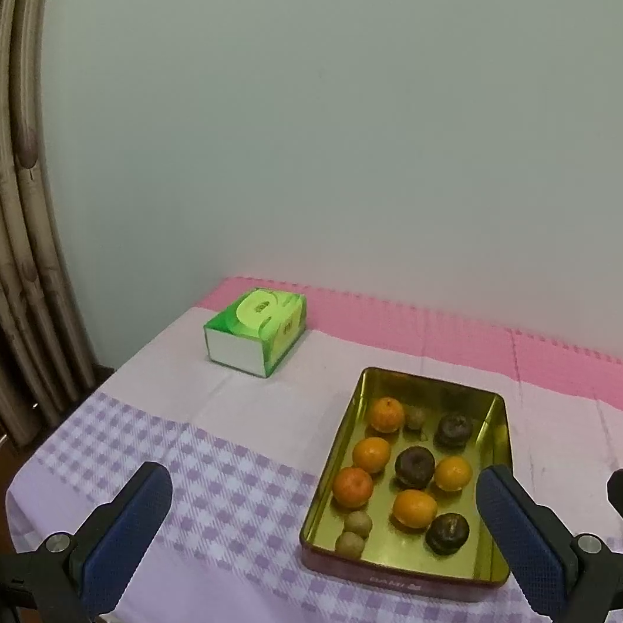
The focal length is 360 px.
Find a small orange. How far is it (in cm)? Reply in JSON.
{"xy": [352, 490], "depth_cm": 33.2}
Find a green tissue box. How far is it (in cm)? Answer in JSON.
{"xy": [251, 336], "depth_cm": 47.6}
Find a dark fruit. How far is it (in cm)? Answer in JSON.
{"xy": [446, 535], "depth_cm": 29.5}
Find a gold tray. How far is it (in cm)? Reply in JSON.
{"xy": [397, 559], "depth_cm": 29.6}
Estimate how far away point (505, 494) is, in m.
0.083
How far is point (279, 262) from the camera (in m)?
0.727
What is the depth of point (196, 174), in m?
0.655
